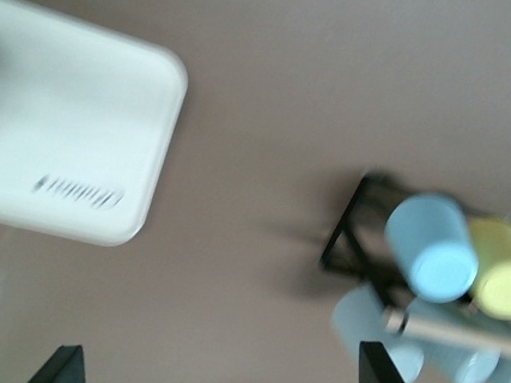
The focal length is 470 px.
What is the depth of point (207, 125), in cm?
47.9
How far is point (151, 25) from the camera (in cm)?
43.0
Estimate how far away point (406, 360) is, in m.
0.424
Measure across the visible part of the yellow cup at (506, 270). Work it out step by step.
Physical span ~ 9.7 cm
Opposite edges: (505, 220), (507, 318)
Span in the image = sqrt((507 - 505)**2 + (318 - 220)**2) = 98 px
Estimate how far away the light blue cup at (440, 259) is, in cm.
41.5
